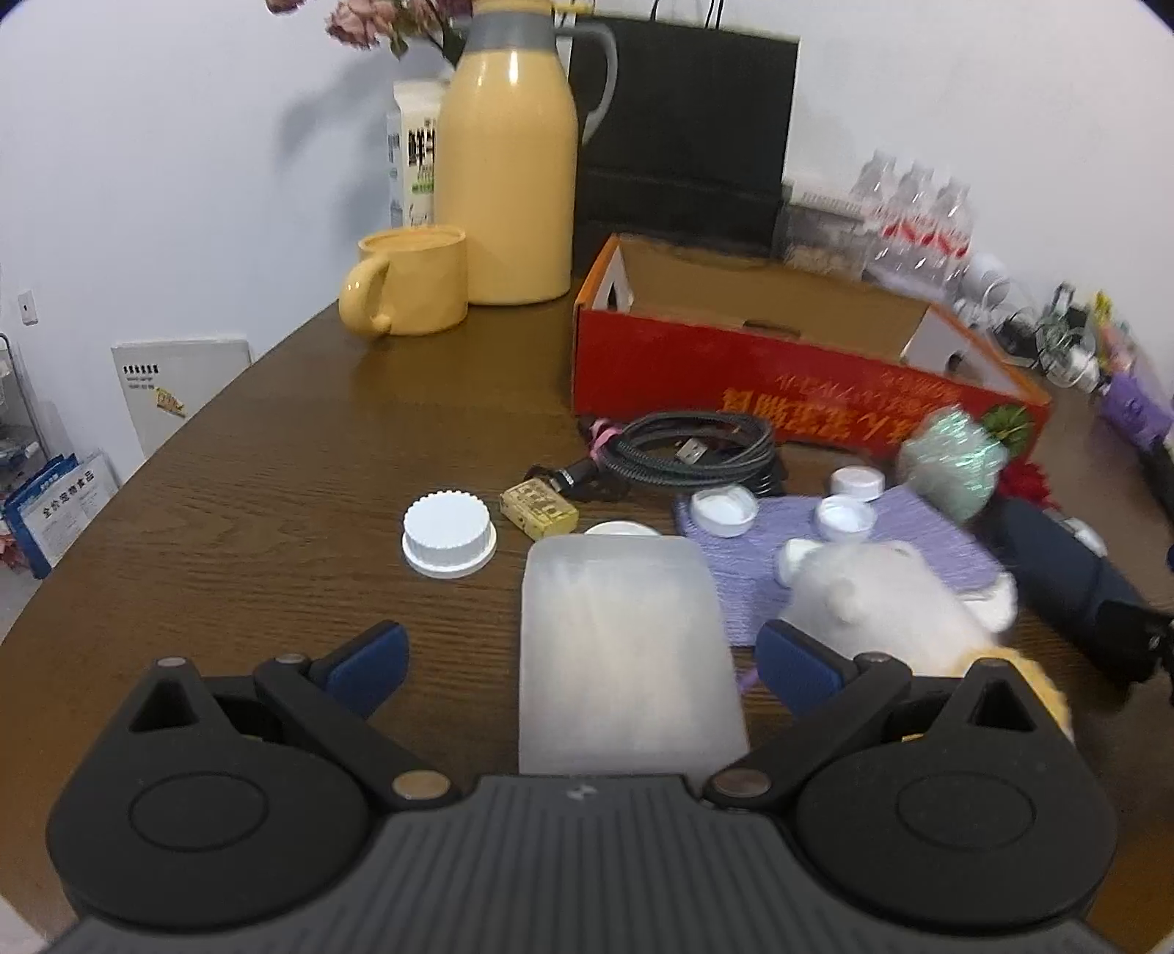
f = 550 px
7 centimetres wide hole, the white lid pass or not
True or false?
true
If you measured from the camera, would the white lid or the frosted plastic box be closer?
The frosted plastic box is the nearer one.
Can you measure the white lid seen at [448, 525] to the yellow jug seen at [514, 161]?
About 36.3 centimetres apart.
